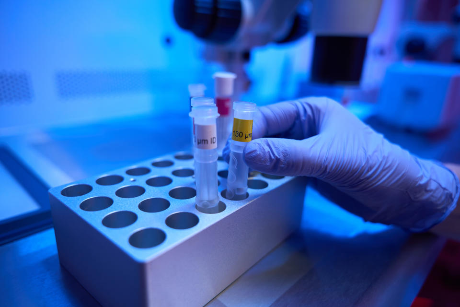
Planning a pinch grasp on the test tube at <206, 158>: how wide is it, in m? 0.015 m.
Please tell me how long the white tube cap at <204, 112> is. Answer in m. 0.018 m.
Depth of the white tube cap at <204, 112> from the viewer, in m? 0.199 m.
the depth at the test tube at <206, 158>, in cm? 21.3 cm.
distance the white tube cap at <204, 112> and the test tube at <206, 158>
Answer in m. 0.031 m.
